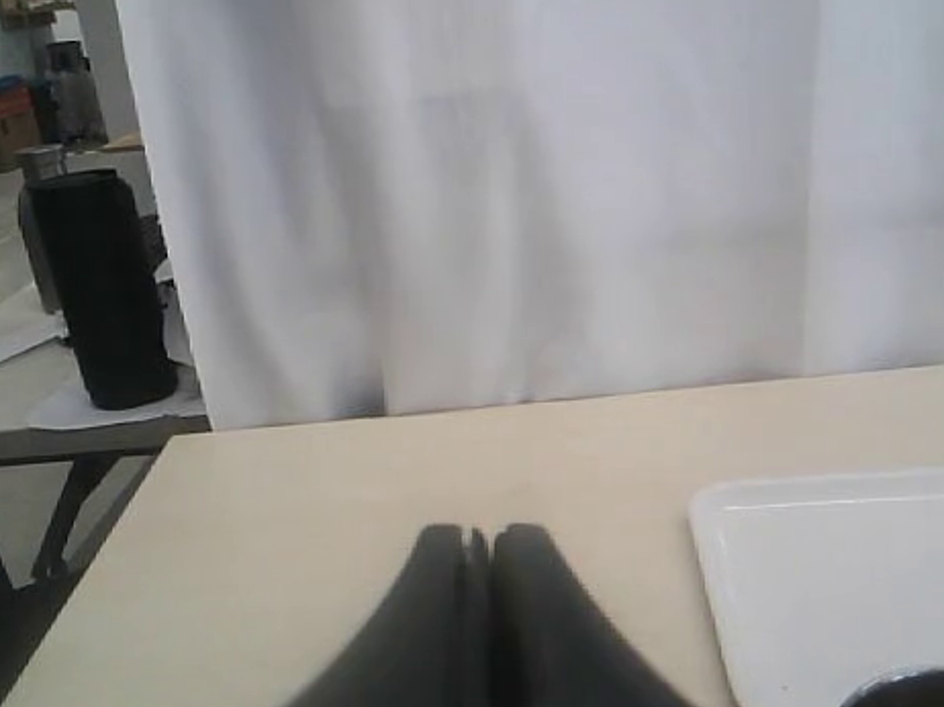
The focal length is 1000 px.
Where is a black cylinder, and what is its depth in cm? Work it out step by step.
Pixel: (84, 211)
Edges: (74, 173), (140, 403)
Span in pixels = √((140 − 74)² + (403 − 173)²) = 239 px
Real span ≈ 19.8 cm
Distance from the camera = focal length × real span / span in pixels = 1000 × 19.8 / 239 = 82.8 cm
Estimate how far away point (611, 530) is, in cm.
59.0
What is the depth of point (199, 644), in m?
0.532
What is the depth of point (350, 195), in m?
0.694
